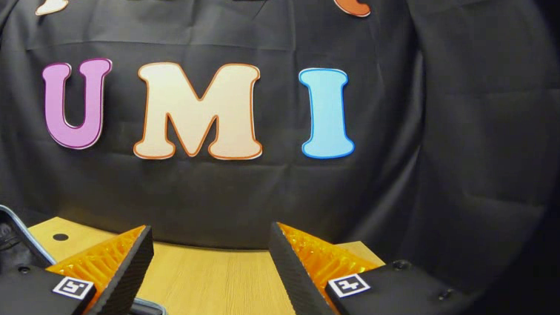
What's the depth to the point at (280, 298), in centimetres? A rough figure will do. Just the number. 48
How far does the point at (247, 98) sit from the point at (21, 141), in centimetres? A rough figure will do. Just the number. 82
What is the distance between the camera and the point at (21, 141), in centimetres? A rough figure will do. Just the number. 44
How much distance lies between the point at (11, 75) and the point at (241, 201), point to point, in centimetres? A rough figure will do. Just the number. 99
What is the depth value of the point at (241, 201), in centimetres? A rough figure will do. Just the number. 68
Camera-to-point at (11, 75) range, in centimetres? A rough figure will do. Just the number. 37
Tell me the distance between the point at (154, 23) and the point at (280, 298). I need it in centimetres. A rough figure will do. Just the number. 94
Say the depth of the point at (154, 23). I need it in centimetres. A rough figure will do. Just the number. 55
